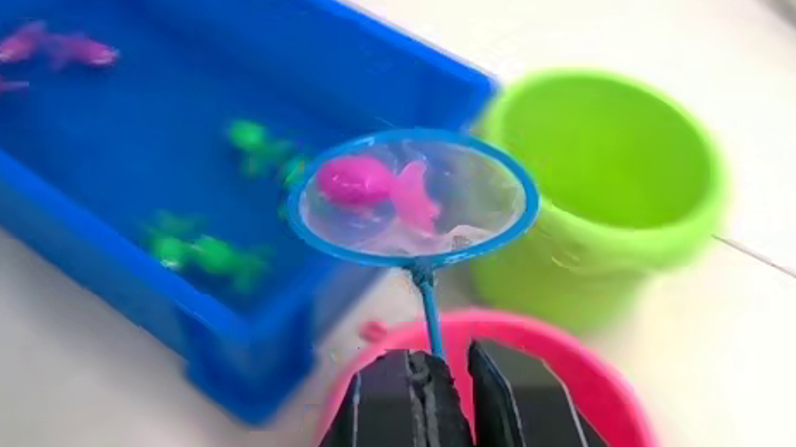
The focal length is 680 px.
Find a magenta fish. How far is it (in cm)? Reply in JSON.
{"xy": [79, 47], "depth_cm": 39.3}
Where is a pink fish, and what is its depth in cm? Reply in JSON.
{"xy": [14, 47], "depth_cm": 38.1}
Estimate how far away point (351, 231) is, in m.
0.201
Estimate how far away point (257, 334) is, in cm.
24.5
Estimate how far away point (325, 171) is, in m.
0.215
